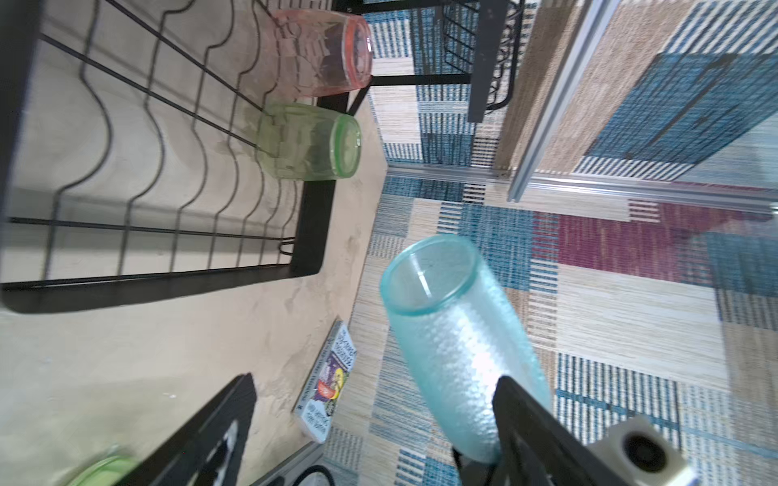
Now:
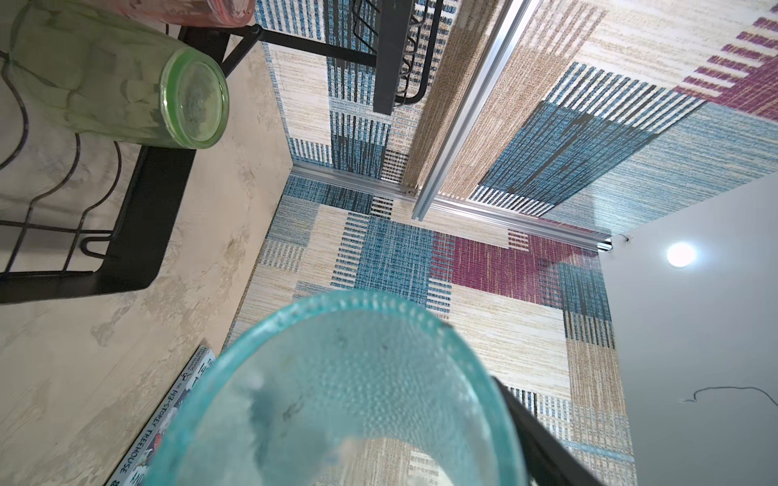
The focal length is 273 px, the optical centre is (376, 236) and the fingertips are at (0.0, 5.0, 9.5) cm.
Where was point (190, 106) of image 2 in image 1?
[343, 152]
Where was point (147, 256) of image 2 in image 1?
[315, 252]
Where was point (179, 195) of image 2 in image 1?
[330, 209]
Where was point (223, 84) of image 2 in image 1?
[358, 130]
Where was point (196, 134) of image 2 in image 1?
[346, 168]
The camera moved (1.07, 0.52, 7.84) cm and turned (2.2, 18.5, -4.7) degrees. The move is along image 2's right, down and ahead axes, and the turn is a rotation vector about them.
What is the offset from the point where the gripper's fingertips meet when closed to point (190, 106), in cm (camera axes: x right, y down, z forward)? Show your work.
In image 1: (343, 152)
Lens distortion: small
Corrected for the turn = (343, 152) rotated by (-2.2, -18.5, 4.7) degrees = (255, 150)
Shift in x = 255 - 190 = 65 px
Pixels from centre = 255 - 376 = -121 px
Depth = (focal length × move right - pixels from centre × move ahead) / shift = (273 × 1.07 - (-121) × 7.84) / 65 = (292.11 - (-948.64)) / 65 = 1240.75 / 65 = 19.1 cm
Right of the camera ≈ -13.0 cm
Down from the camera ≈ -8.5 cm
Offset = (right, down, depth) - fingertips = (-13.0, -8.5, 19.1) - (0.0, 5.0, 9.5) = (-13.0, -13.5, 9.6) cm
Between the fingers? no
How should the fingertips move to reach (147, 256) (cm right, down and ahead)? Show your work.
In image 1: (315, 252)
Lens distortion: small
Corrected for the turn = (315, 252) rotated by (-2.2, -18.5, 4.7) degrees = (209, 256)
Shift in x = 209 - 147 = 62 px
Pixels from centre = 209 - 376 = -167 px
Depth = (focal length × move right - pixels from centre × move ahead) / shift = (273 × 1.07 - (-167) × 7.84) / 62 = (292.11 - (-1309.28)) / 62 = 1601.39 / 62 = 25.8 cm
Right of the camera = (x - centre x) × depth / focal length = (147 - 376) × 25.8 / 273 = -21.6 cm
Down from the camera = (y - centre y) × depth / focal length = (256 - 236) × 25.8 / 273 = 1.9 cm
Offset = (right, down, depth) - fingertips = (-21.6, 1.9, 25.8) - (0.0, 5.0, 9.5) = (-21.6, -3.1, 16.3) cm
Between the fingers? no
